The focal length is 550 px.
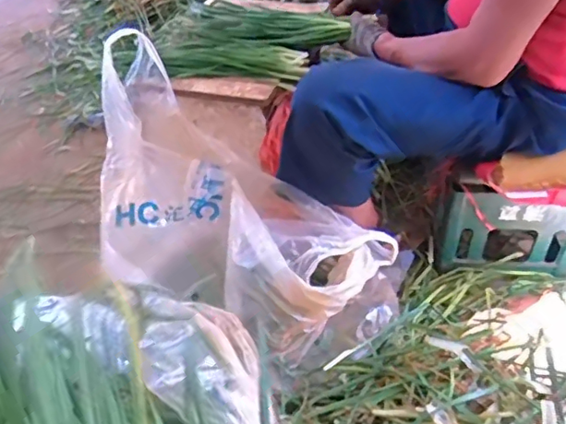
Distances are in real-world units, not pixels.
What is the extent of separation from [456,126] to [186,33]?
0.708 metres

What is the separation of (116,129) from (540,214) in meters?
0.851

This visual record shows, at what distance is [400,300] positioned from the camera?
1.093 metres

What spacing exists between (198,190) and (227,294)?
8.22 inches

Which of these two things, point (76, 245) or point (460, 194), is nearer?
point (460, 194)

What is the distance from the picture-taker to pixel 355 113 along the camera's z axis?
853 mm

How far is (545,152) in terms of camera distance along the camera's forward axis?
0.956 meters

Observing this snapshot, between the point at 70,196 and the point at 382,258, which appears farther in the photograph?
the point at 70,196

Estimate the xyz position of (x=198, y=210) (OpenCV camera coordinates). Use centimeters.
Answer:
(-16.6, -0.3, 106.4)

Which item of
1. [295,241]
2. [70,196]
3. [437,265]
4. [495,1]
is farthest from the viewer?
[70,196]

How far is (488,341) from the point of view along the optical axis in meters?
0.844

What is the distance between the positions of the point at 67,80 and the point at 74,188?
1.976ft

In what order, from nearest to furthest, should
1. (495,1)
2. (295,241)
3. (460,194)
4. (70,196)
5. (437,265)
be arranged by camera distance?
(495,1) → (295,241) → (460,194) → (437,265) → (70,196)

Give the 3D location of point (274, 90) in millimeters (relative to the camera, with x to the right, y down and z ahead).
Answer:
(-17, -245, 1102)

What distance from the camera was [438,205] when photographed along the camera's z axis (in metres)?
1.219

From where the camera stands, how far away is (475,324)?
87.9cm

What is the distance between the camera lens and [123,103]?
42.25 inches

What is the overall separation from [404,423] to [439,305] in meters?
0.412

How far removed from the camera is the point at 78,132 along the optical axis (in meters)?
1.687

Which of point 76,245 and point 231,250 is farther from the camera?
point 76,245

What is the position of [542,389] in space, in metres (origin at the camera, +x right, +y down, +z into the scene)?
(0.356, 0.244, 0.750)

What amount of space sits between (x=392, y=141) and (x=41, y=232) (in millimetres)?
916

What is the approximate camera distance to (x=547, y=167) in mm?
968
